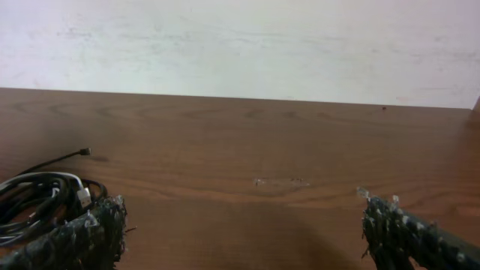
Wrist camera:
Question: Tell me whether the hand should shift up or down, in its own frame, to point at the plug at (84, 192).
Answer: down

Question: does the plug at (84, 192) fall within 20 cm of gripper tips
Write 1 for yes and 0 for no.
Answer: 0

